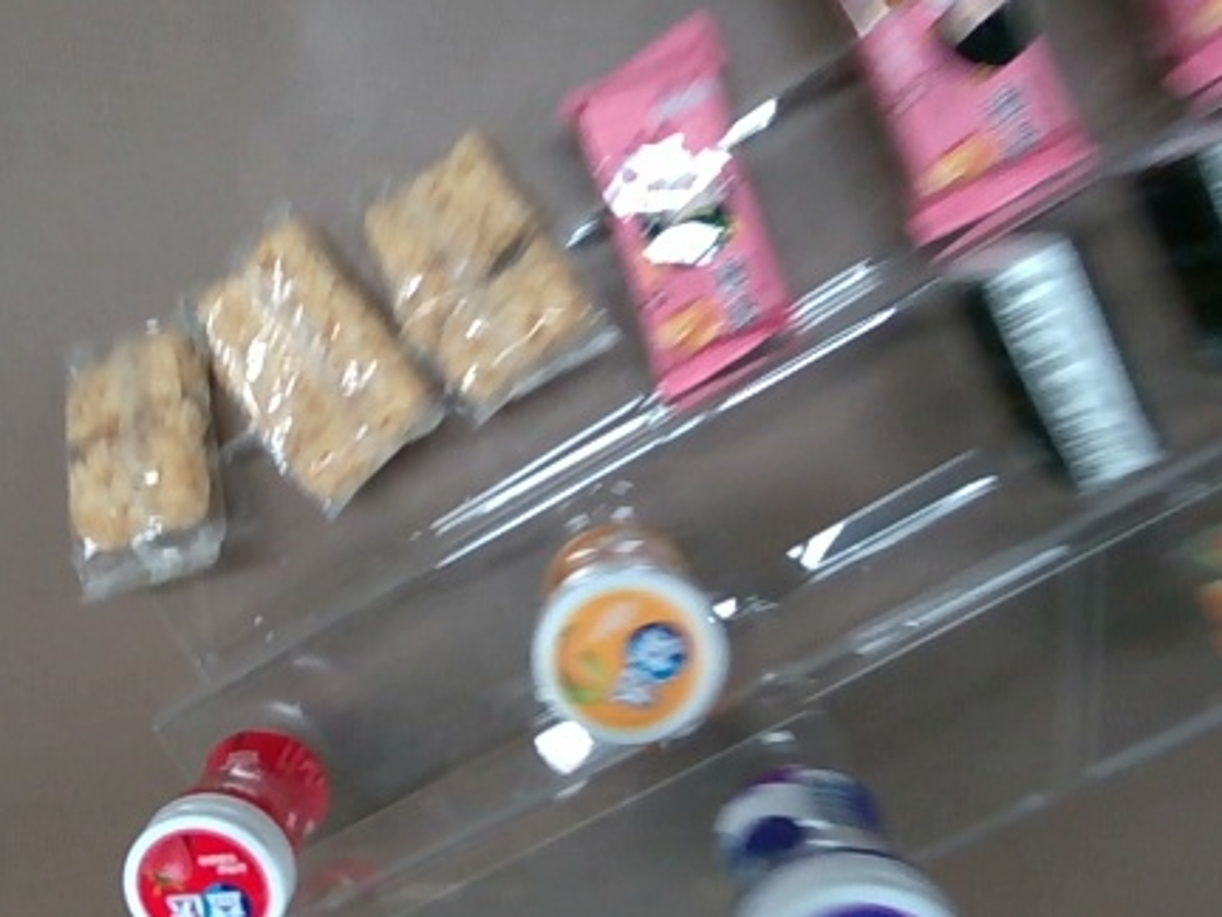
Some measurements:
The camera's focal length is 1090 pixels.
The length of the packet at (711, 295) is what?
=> around 116 mm
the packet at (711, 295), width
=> around 50 mm
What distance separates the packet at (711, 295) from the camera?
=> around 400 mm
